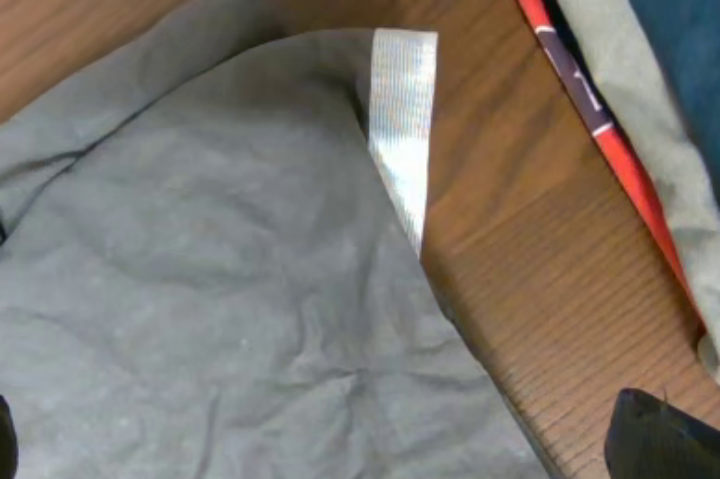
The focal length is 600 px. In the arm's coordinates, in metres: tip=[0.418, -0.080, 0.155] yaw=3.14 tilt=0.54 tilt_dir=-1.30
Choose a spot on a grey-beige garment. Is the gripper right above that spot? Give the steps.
Grey-beige garment: at (210, 338)
Going straight down, the gripper lands at: (367, 343)
Gap right in the image ≈ -0.069 m
Gap up in the image ≈ 0.000 m
Image right, in the arm's axes = (cos(yaw), sin(yaw)) = (cos(3.14), sin(3.14)) = (-1.000, 0.002)
Image up, in the arm's axes = (-sin(yaw), cos(yaw)) = (-0.002, -1.000)
Move = gap right × image right + gap up × image up = -0.069 × (-1.000, 0.002) + 0.000 × (-0.002, -1.000) = (0.069, 0.000) m
New position = tip + move = (0.418, -0.080) + (0.069, 0.000) = (0.487, -0.080) m
Distance to move = √(0.069² + 0.000²) = 0.069 m
Lined up (within 0.02 m)? 0.069 ≥ 0.02, so no
